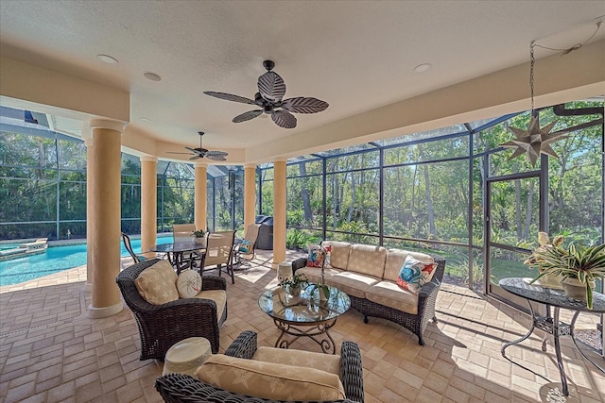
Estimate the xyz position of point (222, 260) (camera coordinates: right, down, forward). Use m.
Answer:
(-1.57, 1.17, 4.61)

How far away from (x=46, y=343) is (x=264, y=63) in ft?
13.0

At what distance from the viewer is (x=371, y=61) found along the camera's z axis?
2443mm

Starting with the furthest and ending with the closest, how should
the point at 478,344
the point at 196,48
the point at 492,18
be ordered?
the point at 478,344 > the point at 196,48 > the point at 492,18

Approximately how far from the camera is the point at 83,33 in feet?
6.74

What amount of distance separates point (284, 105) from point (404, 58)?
51.1 inches

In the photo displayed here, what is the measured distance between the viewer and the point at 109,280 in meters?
3.35

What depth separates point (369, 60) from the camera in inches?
95.6

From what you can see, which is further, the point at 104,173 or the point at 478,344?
the point at 104,173

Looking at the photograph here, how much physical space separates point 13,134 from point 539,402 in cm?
1408

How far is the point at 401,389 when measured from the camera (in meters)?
2.04

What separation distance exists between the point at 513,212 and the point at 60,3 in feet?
18.5

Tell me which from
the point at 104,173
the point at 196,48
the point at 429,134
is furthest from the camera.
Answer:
the point at 429,134

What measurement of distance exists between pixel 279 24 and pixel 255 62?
0.66 metres

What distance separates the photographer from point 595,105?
2.74 m

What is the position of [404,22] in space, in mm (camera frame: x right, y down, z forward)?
(814, -1438, 1880)

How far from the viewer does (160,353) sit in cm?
228

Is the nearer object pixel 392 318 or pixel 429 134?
pixel 392 318

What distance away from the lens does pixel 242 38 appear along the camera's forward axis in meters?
2.07

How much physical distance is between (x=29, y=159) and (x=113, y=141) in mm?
8734

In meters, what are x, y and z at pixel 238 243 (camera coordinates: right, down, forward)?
(-1.40, 0.93, 5.16)

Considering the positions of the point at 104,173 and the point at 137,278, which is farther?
the point at 104,173

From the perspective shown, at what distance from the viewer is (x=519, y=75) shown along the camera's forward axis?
247 centimetres
